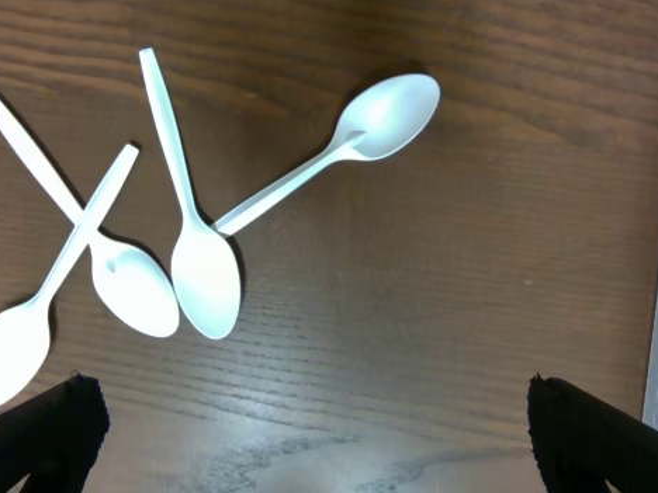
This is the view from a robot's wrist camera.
how far do the fingers have to go forward to get to the white utensil at (9, 350)
Report lengths in millimetres. Answer in JSON. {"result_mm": 131}
Does the end effector need a leftward or rightward shift to align with the white utensil at (9, 350)? Answer in JSON. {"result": "left"}
